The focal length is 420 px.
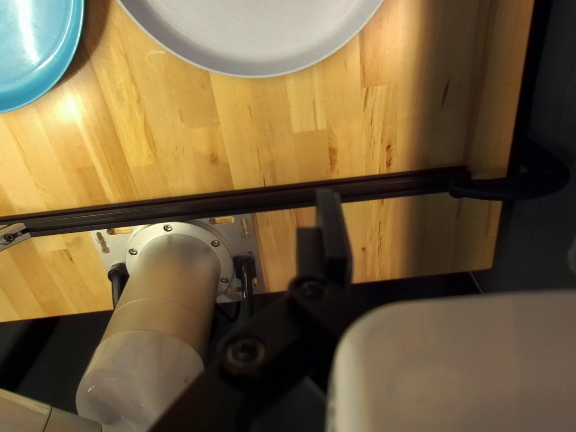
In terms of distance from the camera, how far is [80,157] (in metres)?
0.442

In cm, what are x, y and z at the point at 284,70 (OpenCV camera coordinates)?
(-0.3, -13.0, 37.9)

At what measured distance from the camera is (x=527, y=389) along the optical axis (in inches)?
2.46

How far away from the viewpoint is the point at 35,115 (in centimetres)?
41.7

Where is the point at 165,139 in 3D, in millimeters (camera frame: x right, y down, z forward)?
(-125, -79, 433)

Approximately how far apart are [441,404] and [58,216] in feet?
1.629

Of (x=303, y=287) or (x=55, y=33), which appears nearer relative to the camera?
(x=303, y=287)

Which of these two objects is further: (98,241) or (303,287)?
(98,241)

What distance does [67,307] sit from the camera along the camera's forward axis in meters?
0.554

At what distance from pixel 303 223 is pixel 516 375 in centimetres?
42.4

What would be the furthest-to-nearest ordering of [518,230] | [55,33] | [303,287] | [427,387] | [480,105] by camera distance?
1. [518,230]
2. [480,105]
3. [55,33]
4. [303,287]
5. [427,387]

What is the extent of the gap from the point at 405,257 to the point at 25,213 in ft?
1.467

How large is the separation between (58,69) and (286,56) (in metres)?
0.203

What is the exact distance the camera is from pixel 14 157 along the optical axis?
17.31 inches

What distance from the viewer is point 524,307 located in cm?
7.6

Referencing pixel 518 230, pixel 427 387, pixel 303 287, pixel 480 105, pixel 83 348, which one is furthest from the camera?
pixel 83 348

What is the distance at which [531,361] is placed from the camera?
6.6cm

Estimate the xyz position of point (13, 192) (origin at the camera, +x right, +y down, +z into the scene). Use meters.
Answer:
(-0.300, -0.026, 0.461)

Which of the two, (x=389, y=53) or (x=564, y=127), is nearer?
(x=389, y=53)

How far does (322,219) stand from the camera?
0.410 ft

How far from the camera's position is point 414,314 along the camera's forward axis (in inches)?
2.98

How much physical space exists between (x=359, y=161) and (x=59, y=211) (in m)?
0.338

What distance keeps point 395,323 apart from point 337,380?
0.014 m
